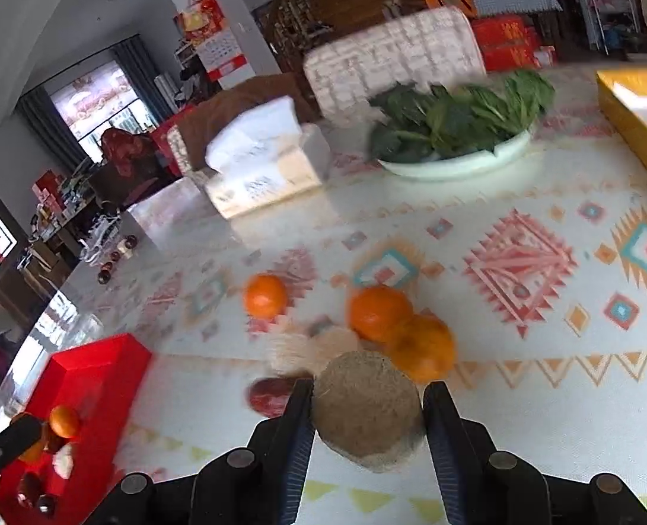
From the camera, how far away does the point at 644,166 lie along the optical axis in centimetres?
19.9

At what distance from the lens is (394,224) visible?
28.8 centimetres

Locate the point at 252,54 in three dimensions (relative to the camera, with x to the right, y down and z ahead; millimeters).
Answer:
(-566, -1553, 2366)

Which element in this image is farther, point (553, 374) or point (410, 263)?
point (410, 263)

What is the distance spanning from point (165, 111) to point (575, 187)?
7613 millimetres

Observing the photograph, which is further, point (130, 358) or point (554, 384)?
point (130, 358)

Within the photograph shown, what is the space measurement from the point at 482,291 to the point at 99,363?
1.297 feet

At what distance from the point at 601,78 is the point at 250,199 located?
0.417 m

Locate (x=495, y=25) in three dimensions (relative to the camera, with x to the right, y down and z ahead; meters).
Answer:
(0.896, -1.358, 1.552)

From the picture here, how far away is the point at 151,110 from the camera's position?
19.957 ft

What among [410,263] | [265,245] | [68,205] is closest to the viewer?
[410,263]

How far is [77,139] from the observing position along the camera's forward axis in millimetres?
4836

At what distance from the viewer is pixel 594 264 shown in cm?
16.9

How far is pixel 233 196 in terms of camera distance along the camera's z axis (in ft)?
1.412

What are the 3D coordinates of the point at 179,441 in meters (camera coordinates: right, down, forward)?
(-0.104, 0.121, 0.218)

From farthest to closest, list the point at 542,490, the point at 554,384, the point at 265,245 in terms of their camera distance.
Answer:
the point at 265,245 → the point at 554,384 → the point at 542,490

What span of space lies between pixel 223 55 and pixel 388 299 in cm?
276.3

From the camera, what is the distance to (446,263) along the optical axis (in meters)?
0.227

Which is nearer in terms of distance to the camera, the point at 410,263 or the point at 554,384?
the point at 554,384

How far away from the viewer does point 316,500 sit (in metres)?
0.148

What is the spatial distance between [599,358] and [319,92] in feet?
2.805

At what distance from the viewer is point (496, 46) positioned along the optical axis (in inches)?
64.05

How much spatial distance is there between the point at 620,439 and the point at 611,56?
3.745m
